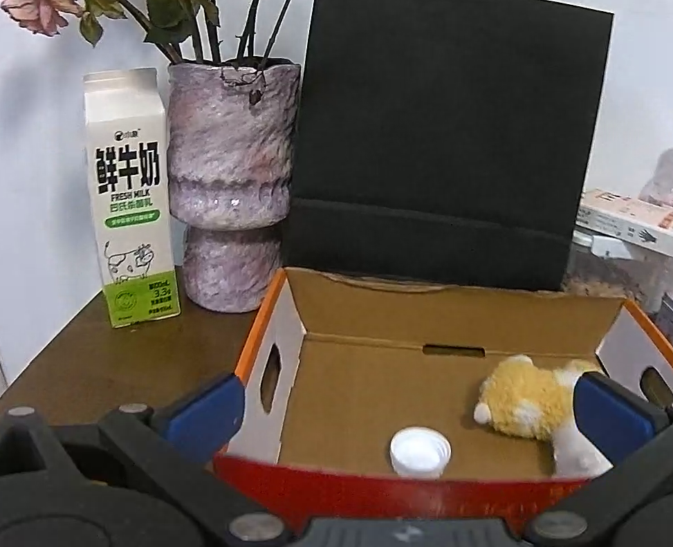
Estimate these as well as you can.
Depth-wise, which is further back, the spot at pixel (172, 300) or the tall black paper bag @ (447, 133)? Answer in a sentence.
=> The spot at pixel (172, 300) is the more distant one.
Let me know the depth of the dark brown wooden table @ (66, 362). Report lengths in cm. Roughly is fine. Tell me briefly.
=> 41cm.
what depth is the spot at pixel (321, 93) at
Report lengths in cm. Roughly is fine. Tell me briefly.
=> Somewhere near 41cm.
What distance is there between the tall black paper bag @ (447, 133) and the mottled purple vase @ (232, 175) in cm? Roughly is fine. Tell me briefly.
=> Looks like 19cm.
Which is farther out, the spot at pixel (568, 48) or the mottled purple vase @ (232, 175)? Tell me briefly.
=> The mottled purple vase @ (232, 175), by depth.
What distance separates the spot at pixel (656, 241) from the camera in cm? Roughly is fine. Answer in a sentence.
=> The spot at pixel (656, 241) sits about 39cm away.
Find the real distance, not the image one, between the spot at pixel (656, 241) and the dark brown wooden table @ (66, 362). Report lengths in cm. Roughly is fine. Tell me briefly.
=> Close to 54cm.
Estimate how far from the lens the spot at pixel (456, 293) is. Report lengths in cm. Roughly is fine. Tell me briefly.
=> About 44cm.
